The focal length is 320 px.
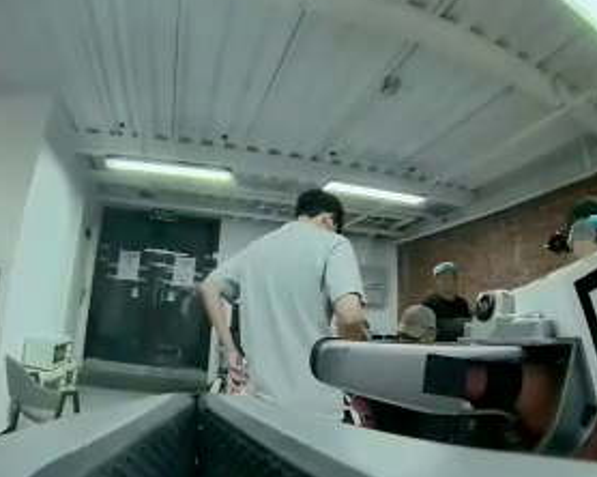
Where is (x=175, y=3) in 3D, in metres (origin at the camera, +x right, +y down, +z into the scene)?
(-0.712, -1.569, 1.753)

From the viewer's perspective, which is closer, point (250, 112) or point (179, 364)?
point (250, 112)

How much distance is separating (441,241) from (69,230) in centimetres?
596.8

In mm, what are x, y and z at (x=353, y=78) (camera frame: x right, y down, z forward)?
(514, -1347, 2705)

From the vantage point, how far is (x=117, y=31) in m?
1.859

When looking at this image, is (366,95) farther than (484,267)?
No

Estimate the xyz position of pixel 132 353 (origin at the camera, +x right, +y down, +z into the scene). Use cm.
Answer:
(-247.5, 182.1, 437.9)

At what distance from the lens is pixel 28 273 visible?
7.024 ft

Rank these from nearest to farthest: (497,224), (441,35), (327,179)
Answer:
(441,35) → (327,179) → (497,224)

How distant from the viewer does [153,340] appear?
4.553 meters

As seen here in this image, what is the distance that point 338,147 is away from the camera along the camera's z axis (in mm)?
3916

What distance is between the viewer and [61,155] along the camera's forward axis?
2.658 m

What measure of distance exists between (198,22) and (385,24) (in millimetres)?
1241

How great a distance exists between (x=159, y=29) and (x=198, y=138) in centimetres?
164.9

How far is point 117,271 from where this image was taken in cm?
452.7

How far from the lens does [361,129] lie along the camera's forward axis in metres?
3.553

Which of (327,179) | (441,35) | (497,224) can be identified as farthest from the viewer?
(497,224)

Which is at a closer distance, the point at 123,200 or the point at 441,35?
the point at 441,35

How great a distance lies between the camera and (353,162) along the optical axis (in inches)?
171.23

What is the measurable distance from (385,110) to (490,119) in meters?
1.142

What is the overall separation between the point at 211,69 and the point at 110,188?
3085 mm

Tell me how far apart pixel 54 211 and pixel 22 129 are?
36.03 inches

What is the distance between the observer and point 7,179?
1942mm
